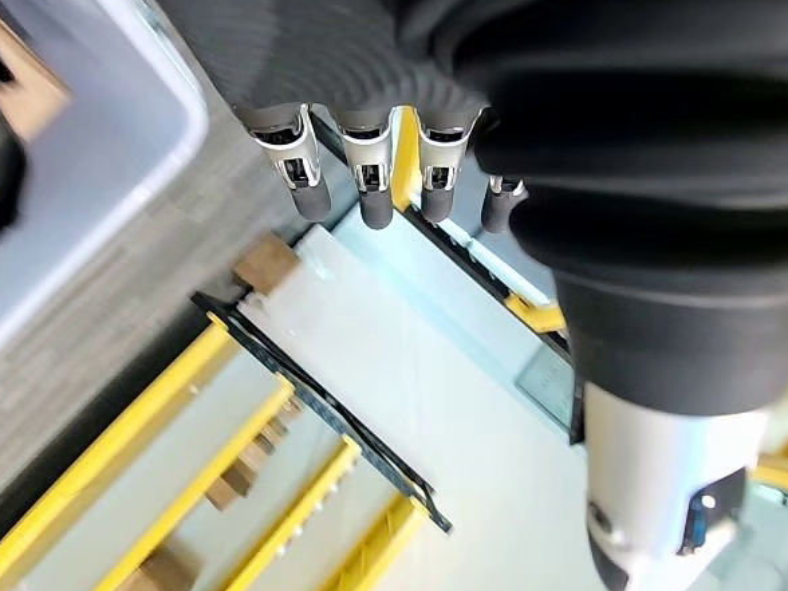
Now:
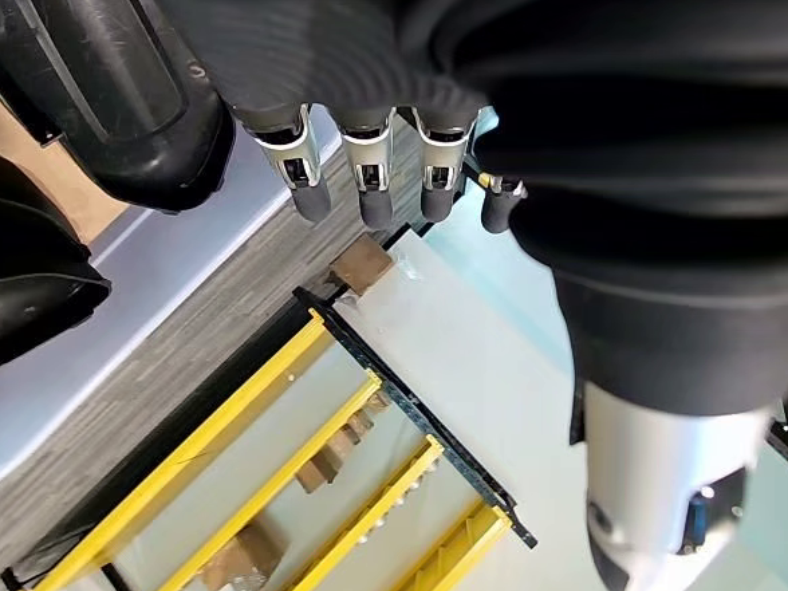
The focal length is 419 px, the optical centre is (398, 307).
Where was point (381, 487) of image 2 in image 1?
[298, 494]
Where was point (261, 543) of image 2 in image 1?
[170, 570]
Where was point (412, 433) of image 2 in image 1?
[328, 436]
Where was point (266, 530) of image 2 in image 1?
[175, 555]
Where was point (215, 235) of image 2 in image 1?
[41, 257]
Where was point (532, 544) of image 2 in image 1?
[447, 528]
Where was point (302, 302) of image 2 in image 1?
[200, 307]
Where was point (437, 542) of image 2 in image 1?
[360, 541]
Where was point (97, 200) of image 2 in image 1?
out of view
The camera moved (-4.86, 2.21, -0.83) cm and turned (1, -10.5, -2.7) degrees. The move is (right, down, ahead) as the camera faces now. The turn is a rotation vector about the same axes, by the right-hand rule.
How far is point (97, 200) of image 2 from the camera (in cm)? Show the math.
Match in image 1: out of view, so can't triangulate
Depth ≈ 36.9 cm
